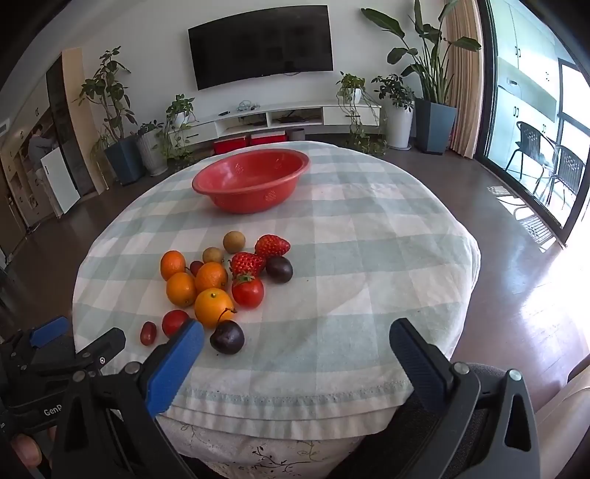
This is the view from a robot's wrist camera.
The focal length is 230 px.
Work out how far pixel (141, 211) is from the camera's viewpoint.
approx. 40.1 centimetres
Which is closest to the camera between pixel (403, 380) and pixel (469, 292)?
pixel (403, 380)
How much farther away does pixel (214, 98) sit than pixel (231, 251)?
approx. 151.5 centimetres
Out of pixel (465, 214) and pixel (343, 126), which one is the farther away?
pixel (343, 126)
